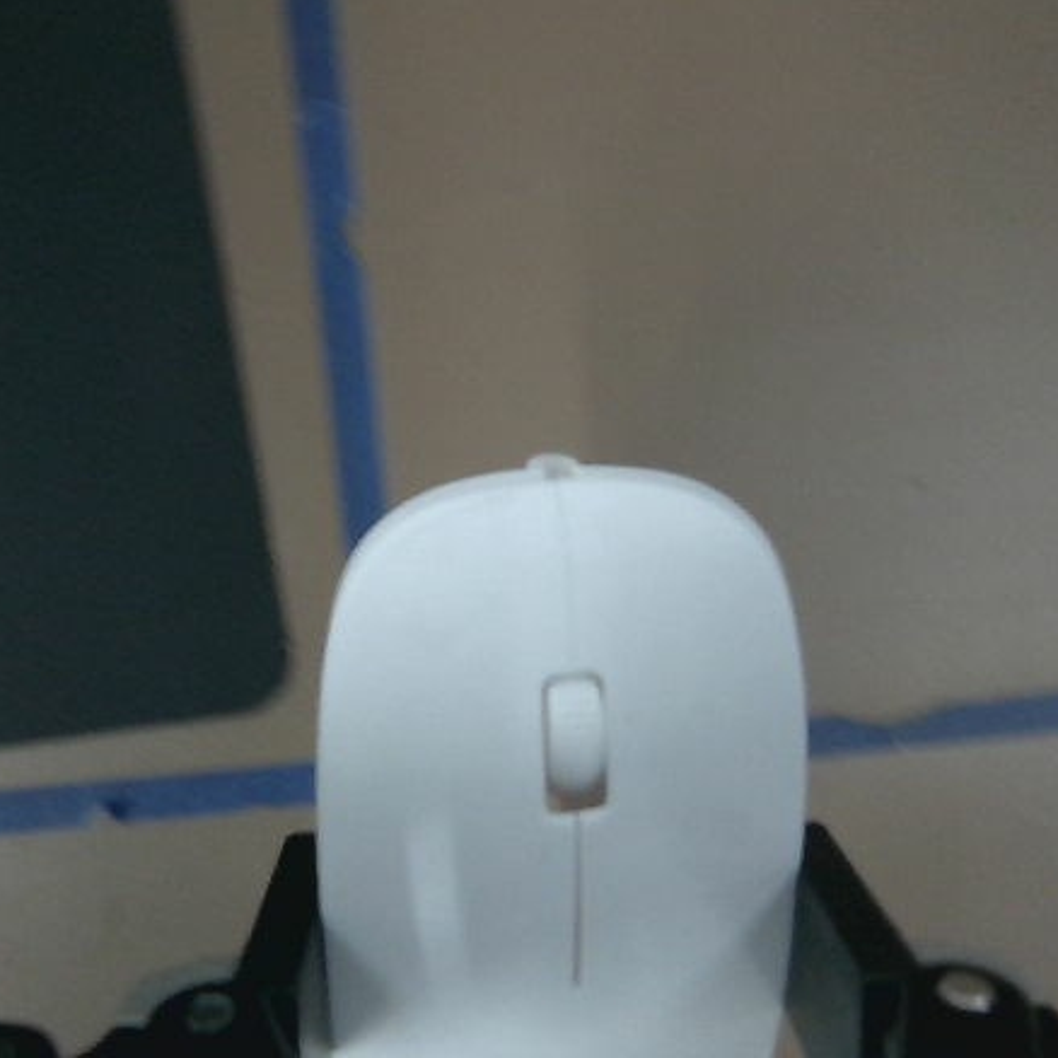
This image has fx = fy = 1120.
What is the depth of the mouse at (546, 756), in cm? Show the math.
Actual size ≈ 5.7 cm
Opposite edges: (317, 756), (805, 756)
Apparent size = 805 − 317 = 488 px
Depth = focal length × actual size ÷ apparent size = 1120 × 5.7 ÷ 488 = 13.1 cm
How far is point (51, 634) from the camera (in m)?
0.226
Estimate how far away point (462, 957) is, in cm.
13.3
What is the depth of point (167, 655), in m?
0.229
